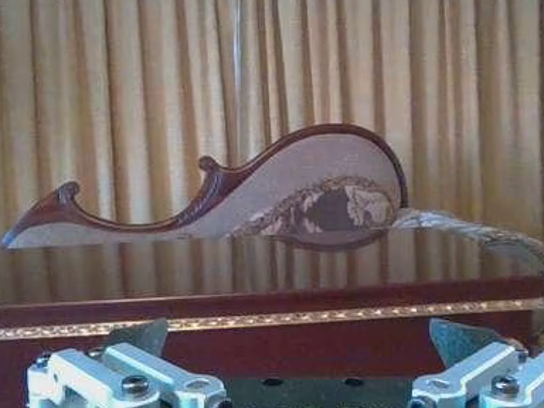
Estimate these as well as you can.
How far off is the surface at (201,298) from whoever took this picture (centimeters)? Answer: around 66.0 centimeters
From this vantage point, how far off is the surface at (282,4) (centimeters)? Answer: around 276.0 centimeters
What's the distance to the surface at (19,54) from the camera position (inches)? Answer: around 105.8 inches
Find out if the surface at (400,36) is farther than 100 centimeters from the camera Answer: yes
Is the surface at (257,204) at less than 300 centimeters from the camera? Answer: yes
